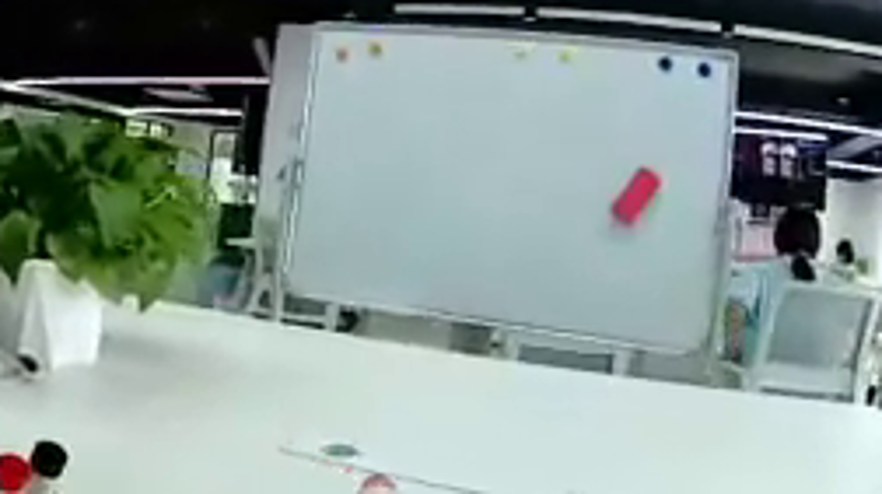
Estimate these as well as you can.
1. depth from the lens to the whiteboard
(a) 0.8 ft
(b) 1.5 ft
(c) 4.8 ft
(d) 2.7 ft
(c)
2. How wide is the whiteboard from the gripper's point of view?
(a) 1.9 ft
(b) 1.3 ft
(a)
